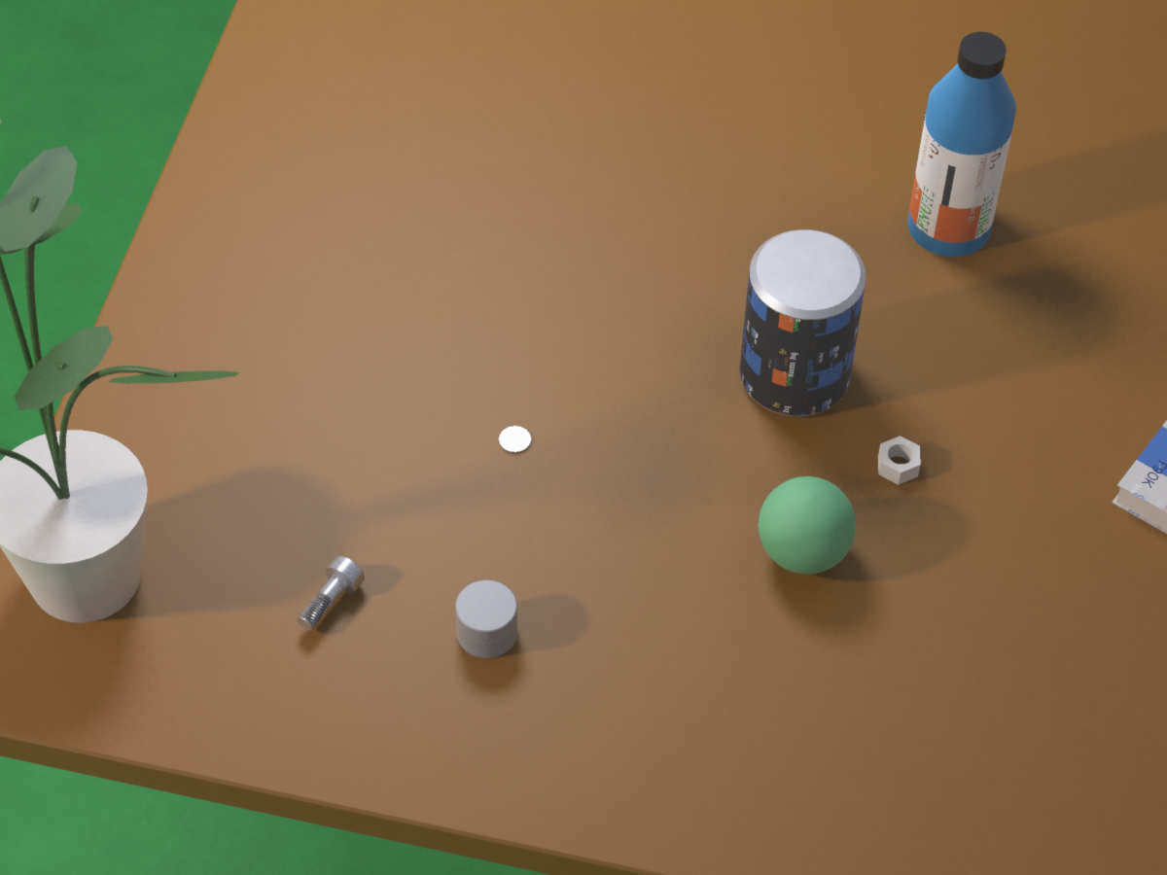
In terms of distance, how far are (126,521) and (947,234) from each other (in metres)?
0.602

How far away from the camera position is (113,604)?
5.341 ft

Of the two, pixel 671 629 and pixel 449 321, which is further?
pixel 449 321

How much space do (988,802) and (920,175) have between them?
0.450 m

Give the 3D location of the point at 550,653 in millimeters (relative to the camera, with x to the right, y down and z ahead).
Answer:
(-20, 134, 1627)

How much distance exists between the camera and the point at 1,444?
2.865 metres

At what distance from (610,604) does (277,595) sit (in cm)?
20.8

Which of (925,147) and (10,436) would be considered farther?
(10,436)

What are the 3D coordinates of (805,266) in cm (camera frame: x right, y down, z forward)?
(14.1, -10.8, 167.1)

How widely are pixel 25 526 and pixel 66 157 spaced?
242 mm

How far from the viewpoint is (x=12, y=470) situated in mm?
1595

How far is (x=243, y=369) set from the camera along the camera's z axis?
5.756ft

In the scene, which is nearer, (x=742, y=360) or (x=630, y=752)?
(x=630, y=752)

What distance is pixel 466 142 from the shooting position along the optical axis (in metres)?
1.879

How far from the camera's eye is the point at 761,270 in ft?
5.473

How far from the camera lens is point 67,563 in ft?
5.106

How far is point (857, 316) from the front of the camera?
167.9 cm
